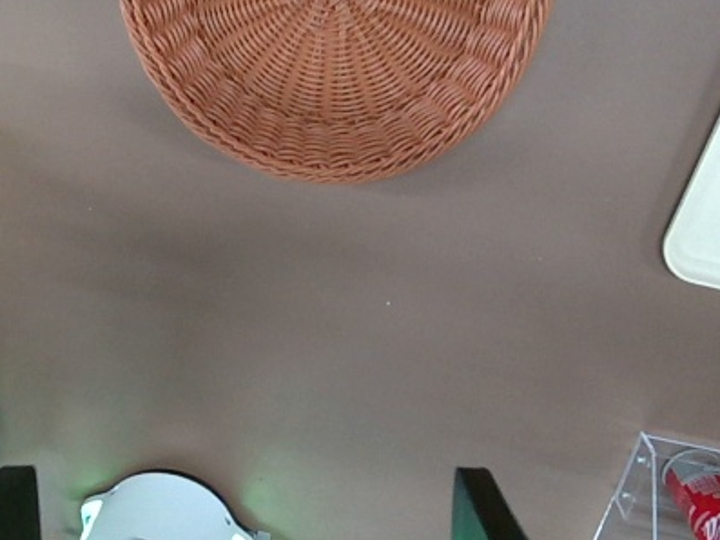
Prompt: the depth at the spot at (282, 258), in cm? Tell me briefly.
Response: From the lens, the spot at (282, 258) is about 61.3 centimeters away.

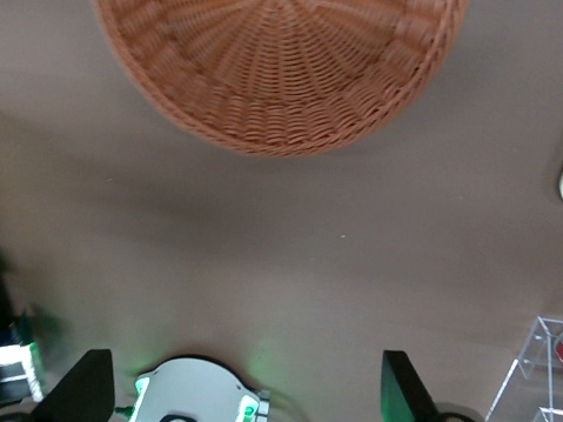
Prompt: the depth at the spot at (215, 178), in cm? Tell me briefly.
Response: From the lens, the spot at (215, 178) is about 50.6 centimeters away.

